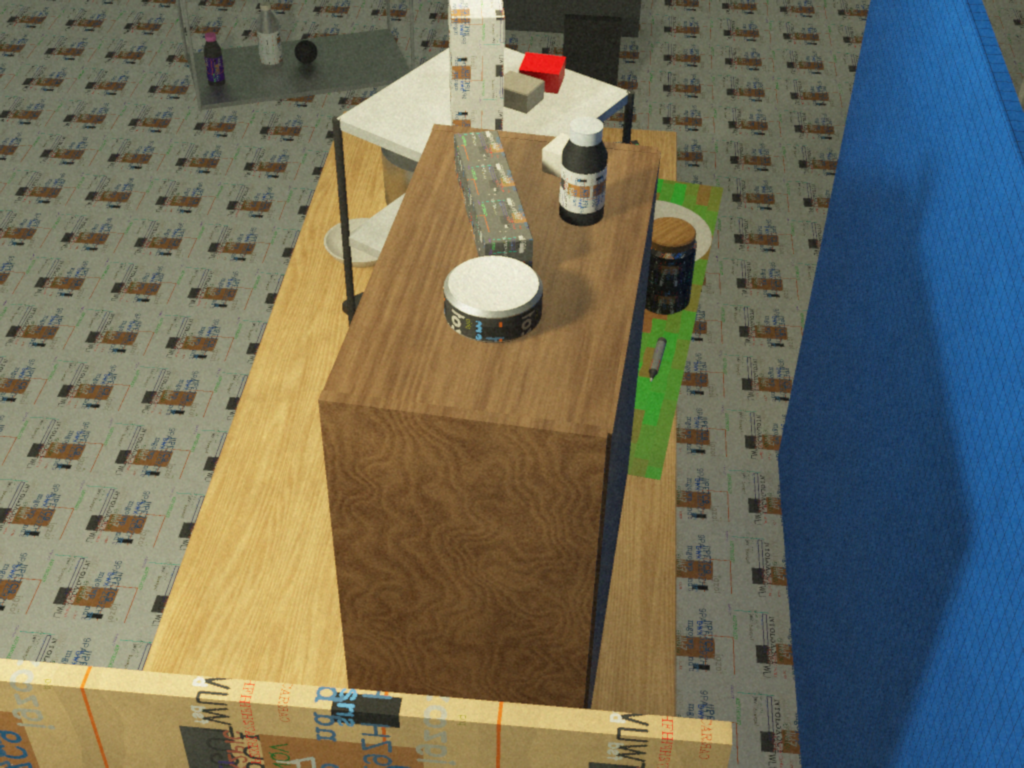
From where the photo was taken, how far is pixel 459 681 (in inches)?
51.98

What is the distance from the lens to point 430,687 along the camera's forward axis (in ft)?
4.38

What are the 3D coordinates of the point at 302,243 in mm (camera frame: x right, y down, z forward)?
(-314, -211, 2047)

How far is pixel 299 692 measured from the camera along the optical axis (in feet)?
3.43

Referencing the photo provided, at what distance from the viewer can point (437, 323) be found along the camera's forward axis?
118.0 centimetres

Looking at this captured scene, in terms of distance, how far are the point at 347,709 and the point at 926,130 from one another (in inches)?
42.29

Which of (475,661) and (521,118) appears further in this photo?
(521,118)

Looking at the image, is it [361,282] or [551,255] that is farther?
[361,282]

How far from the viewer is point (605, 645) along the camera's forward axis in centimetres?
149.6

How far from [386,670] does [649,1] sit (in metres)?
3.40

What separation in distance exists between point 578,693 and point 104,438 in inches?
69.44

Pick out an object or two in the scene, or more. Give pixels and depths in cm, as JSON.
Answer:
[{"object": "jar", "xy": [671, 266], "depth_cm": 186.9}]

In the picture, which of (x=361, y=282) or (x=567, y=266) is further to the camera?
(x=361, y=282)

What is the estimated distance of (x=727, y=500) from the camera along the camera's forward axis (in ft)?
8.87

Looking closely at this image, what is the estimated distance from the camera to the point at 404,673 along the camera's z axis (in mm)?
1327

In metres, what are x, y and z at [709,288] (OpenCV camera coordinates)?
(0.465, -0.225, 3.219)

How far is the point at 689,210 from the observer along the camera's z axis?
6.864 feet

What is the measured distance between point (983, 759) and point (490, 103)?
854 mm
